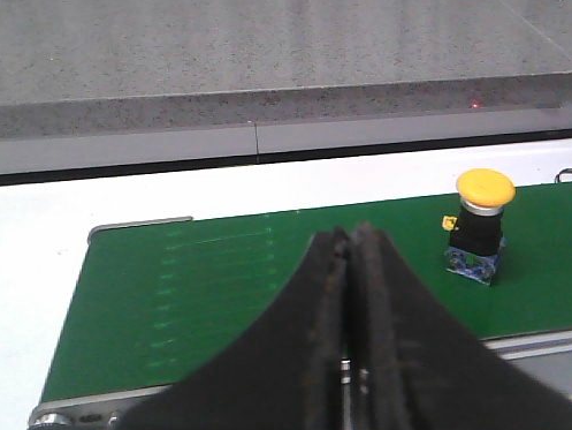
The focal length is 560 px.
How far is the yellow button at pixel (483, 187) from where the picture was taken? Approximately 374 millimeters.
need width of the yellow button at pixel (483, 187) My estimate is 37 millimeters.
